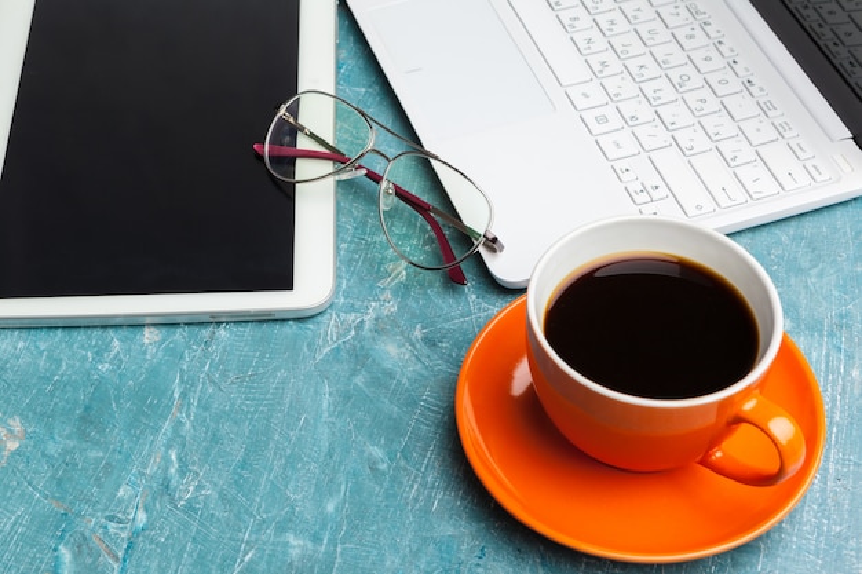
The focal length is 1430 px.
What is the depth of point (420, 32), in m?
0.736
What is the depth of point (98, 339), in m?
0.640
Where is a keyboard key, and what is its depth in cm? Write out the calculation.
Location: (683, 183)
Edge pixels: (658, 152), (705, 214)
Apparent size = sqrt((705 - 658)**2 + (214 - 152)**2) = 78 px
True size ~ 3.6 cm
Depth = focal length * true size / apparent size = 1430 * 3.6 / 78 = 66.0 cm
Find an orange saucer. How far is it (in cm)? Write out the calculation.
Location: (607, 490)
Edge pixels: (459, 427), (795, 504)
Apparent size = sqrt((795 - 459)**2 + (504 - 427)**2) = 345 px
True size ~ 13.8 cm
Depth = focal length * true size / apparent size = 1430 * 13.8 / 345 = 57.2 cm
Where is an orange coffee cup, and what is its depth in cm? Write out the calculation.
Location: (660, 348)
Edge pixels: (552, 247), (789, 475)
Apparent size = sqrt((789 - 552)**2 + (475 - 247)**2) = 329 px
True size ~ 12.8 cm
Depth = focal length * true size / apparent size = 1430 * 12.8 / 329 = 55.6 cm
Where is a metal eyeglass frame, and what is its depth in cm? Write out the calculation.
Location: (383, 182)
Edge pixels: (276, 113), (499, 251)
Apparent size = sqrt((499 - 276)**2 + (251 - 113)**2) = 262 px
True size ~ 12.4 cm
Depth = focal length * true size / apparent size = 1430 * 12.4 / 262 = 67.7 cm
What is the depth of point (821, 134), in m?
0.689
